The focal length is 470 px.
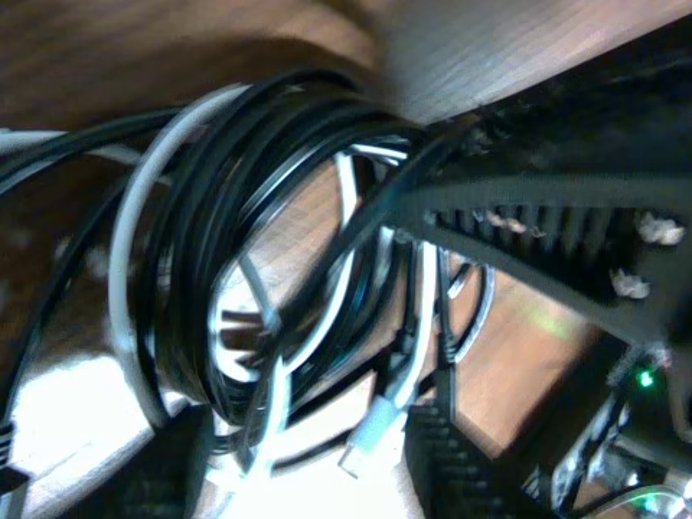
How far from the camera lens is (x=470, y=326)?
208 mm

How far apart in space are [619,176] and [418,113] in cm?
7.0

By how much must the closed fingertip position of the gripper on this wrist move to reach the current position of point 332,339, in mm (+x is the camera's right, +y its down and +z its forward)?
(4, -13, 28)

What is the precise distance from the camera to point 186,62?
0.295 ft

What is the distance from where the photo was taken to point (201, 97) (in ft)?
0.31

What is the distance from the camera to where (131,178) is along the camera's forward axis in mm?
86

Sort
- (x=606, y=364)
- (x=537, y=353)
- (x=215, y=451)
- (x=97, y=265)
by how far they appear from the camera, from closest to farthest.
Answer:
(x=97, y=265)
(x=215, y=451)
(x=537, y=353)
(x=606, y=364)

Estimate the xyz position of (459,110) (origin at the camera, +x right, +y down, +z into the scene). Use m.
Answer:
(0.036, -0.048, 0.154)

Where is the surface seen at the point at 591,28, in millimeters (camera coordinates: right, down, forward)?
(98, -93, 194)

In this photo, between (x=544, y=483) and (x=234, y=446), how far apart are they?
26.5 centimetres

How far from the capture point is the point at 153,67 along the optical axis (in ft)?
0.28

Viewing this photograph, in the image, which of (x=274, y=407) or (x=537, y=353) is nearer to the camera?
(x=274, y=407)

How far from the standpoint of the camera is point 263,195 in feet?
0.31

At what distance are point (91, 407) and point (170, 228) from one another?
0.05m

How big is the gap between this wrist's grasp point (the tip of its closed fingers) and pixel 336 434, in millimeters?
83

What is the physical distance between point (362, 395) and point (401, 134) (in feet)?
0.32

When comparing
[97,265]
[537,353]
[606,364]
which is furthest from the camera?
[606,364]

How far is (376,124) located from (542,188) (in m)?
0.04

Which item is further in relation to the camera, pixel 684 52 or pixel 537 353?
pixel 537 353

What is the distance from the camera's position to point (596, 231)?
0.09m

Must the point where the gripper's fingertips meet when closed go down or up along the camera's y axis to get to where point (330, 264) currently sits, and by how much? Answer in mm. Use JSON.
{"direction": "up", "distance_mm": 33}

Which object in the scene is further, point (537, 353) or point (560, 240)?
point (537, 353)

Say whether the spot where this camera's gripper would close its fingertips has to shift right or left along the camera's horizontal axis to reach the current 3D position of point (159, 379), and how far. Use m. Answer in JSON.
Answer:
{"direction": "left", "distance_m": 0.036}

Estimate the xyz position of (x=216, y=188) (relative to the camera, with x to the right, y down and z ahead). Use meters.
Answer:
(-0.025, -0.014, 0.089)

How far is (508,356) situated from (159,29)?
0.763 ft

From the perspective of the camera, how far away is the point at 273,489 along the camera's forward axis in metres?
0.16

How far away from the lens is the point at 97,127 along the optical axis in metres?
0.08
